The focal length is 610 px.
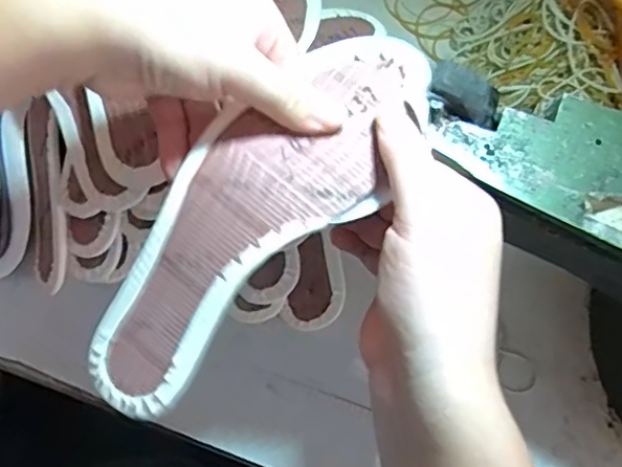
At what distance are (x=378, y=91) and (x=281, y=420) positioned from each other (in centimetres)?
26.1

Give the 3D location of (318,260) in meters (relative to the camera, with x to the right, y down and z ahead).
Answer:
(0.006, 0.020, 0.455)

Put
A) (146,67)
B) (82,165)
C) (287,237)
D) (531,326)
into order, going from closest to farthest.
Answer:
(146,67), (287,237), (82,165), (531,326)

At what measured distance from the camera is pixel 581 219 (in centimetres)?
28.6

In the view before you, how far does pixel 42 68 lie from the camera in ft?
0.777

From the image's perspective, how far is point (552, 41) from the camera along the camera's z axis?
45.9 centimetres

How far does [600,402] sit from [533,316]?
0.076 meters

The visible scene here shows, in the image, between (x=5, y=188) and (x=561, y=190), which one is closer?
(x=561, y=190)

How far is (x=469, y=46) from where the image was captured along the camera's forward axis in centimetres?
50.3

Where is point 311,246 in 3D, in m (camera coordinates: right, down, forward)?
(0.000, 0.010, 0.457)

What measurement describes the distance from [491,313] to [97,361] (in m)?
0.199

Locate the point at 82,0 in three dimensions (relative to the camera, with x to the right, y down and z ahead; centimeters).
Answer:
(-8.5, -8.6, 22.6)

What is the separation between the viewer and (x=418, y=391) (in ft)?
0.797

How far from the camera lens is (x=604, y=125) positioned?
0.296 m

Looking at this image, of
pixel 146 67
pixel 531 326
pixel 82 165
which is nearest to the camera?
pixel 146 67

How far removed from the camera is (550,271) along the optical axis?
0.452 metres

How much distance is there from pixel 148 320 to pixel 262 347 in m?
0.161

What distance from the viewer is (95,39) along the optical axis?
0.230 m

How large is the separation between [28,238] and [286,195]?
27.3cm

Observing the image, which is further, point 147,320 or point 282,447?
point 282,447

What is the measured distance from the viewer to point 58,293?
45.8 cm

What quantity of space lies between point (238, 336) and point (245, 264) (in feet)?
0.597

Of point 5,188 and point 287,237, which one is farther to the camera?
point 5,188
